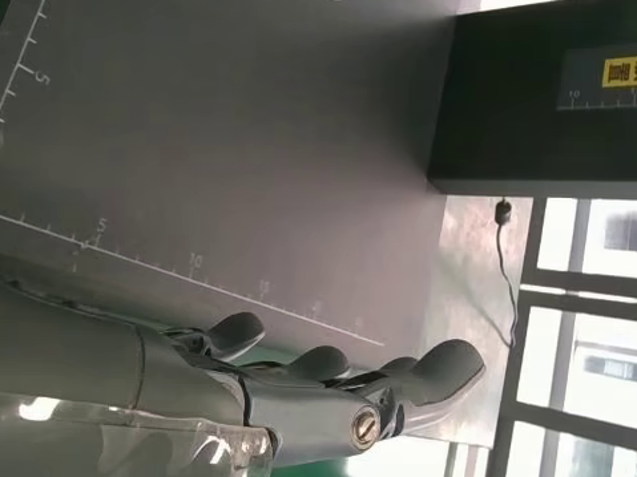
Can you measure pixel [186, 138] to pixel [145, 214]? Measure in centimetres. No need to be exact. 3
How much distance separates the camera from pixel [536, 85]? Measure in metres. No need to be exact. 0.35
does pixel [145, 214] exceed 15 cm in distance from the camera yes
